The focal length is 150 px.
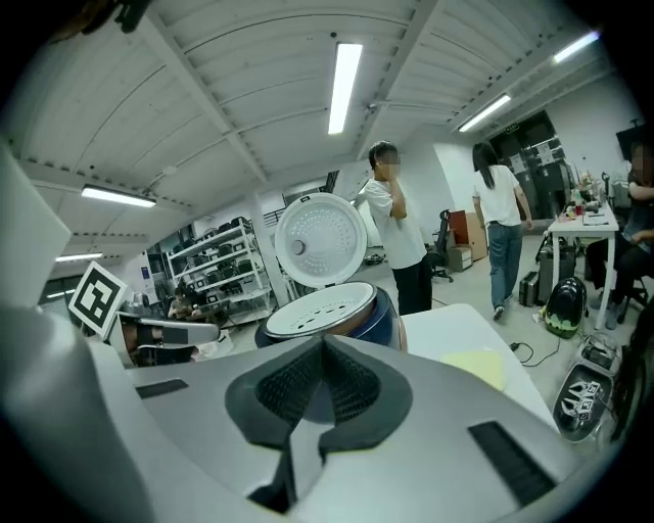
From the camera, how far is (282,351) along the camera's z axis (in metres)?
0.08

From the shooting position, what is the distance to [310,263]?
0.45 metres

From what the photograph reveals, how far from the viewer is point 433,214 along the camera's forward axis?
2.79 meters

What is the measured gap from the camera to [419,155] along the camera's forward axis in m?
2.57

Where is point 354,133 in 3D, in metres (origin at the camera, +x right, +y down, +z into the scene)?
(0.549, -2.301, 2.333)

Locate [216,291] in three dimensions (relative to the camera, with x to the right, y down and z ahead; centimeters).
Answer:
(-222.6, 66.8, 278.8)

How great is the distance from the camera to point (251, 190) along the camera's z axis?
3003 mm

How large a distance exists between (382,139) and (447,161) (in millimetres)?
1357

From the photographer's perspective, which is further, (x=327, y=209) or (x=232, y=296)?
(x=232, y=296)

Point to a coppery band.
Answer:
(359, 319)

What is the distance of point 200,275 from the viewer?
2.88 metres

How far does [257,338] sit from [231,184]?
3.56m

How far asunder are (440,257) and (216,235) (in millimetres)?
3916

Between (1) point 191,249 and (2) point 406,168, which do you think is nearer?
(1) point 191,249

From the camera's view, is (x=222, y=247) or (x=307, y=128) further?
(x=222, y=247)

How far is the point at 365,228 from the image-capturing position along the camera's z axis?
0.39m

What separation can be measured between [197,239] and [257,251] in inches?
52.57

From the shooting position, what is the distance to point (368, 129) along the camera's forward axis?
209.3 centimetres
